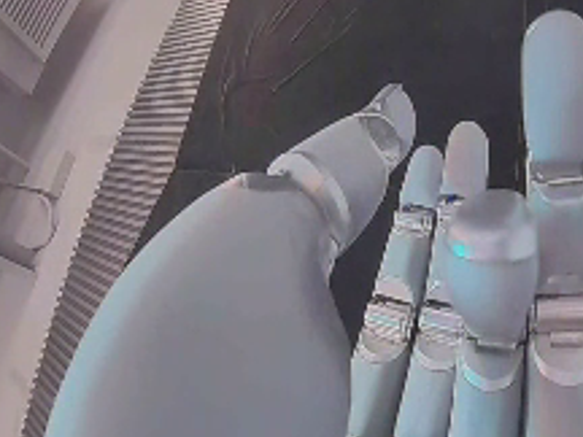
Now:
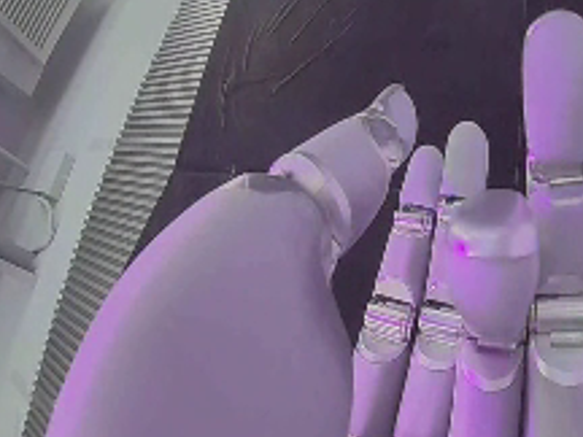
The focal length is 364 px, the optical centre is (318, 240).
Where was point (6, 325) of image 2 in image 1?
[6, 322]
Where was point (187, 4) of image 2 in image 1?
[188, 2]
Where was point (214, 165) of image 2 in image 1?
[213, 164]
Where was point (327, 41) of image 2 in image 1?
[327, 41]
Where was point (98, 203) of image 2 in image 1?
[97, 201]
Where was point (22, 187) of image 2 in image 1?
[22, 185]
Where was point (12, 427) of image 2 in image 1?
[11, 424]
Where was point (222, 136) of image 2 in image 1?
[222, 134]
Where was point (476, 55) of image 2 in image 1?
[476, 55]
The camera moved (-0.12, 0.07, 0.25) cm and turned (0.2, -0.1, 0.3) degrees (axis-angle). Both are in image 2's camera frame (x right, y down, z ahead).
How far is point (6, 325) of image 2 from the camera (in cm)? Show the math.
Match in image 1: (6, 322)
Lens distortion: too large to triangulate
Depth ≈ 126.3 cm
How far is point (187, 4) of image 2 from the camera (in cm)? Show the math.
Match in image 1: (188, 2)
Lens distortion: too large to triangulate
Depth ≈ 145.9 cm
